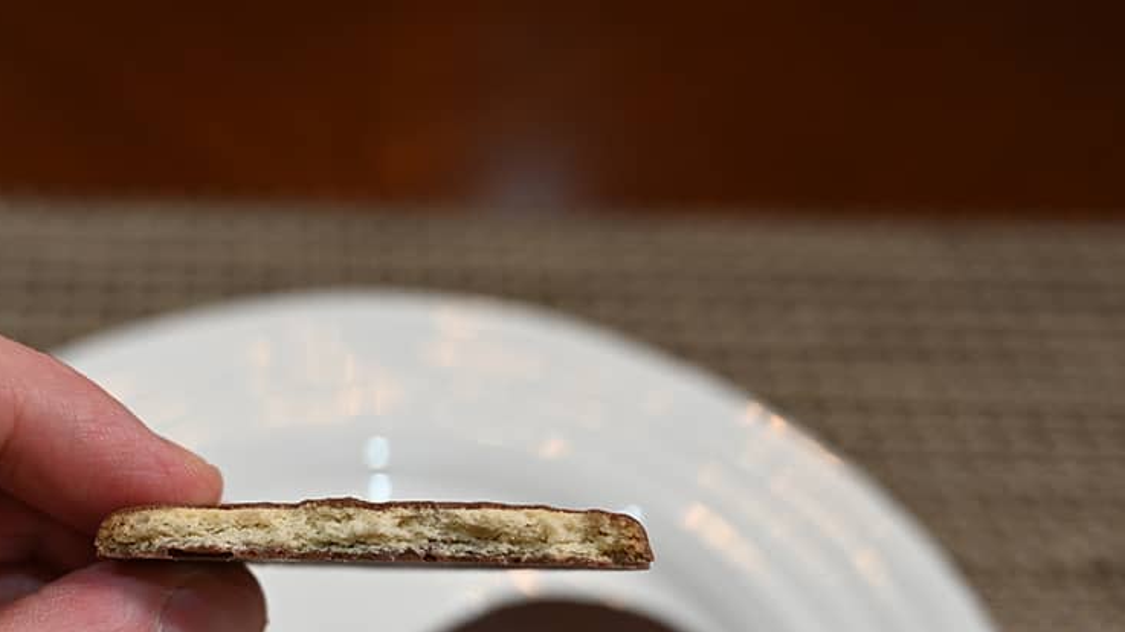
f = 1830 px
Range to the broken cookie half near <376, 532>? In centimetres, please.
approx. 21.6 cm
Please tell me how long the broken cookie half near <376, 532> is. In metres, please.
approx. 0.064 m
